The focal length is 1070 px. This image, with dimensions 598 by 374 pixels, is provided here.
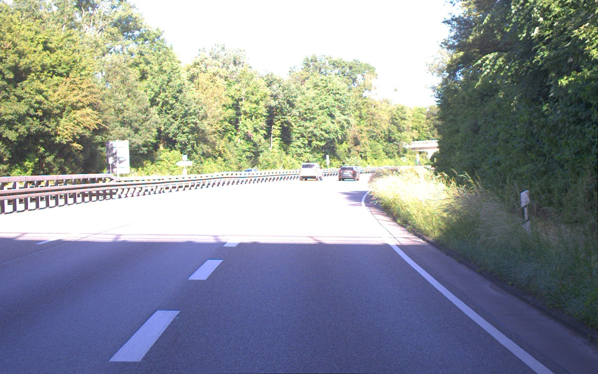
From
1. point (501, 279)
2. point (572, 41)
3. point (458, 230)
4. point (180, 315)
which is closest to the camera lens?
point (180, 315)

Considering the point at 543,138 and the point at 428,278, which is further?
the point at 543,138

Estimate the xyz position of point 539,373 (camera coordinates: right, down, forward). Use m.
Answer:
(1.83, 1.42, 8.04)

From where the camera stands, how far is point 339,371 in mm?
8093

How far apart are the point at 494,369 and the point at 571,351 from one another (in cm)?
116

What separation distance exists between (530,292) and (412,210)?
17.6 metres

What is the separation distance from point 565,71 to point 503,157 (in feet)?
31.9

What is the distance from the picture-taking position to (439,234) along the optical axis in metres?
22.3

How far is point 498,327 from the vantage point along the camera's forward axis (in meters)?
10.3

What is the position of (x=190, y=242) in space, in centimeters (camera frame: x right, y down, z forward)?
(-209, 116, 2099)

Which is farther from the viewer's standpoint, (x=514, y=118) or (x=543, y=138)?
(x=514, y=118)

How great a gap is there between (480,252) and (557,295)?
215 inches

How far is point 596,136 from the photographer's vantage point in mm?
22741

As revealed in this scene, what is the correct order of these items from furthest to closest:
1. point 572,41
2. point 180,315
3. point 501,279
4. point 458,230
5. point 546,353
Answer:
1. point 572,41
2. point 458,230
3. point 501,279
4. point 180,315
5. point 546,353

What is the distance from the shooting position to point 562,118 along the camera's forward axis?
929 inches

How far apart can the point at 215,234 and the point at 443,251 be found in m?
6.00

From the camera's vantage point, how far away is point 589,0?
23.8m

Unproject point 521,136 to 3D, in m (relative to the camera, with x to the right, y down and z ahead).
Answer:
(6.53, -1.37, 31.02)

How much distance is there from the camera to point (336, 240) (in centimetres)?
2220

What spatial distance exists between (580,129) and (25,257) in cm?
1242

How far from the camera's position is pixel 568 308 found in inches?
425

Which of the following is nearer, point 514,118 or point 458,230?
point 458,230

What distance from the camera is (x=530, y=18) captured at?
26114 mm
